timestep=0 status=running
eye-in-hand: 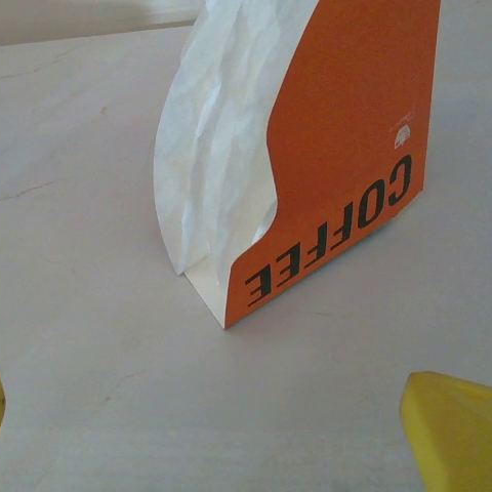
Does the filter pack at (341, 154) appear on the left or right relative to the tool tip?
Right
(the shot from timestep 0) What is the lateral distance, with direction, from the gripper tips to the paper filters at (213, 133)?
4 millimeters to the right
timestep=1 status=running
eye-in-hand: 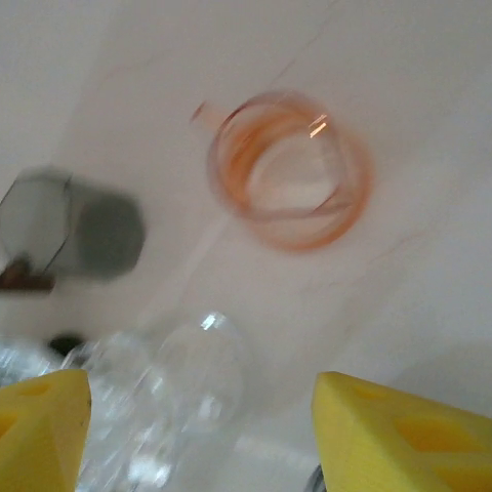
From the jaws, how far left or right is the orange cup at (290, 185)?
71 millimeters to the right
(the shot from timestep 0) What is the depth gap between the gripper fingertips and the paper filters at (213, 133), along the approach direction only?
83 millimeters
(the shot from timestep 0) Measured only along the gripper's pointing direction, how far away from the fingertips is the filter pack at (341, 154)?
81 millimeters
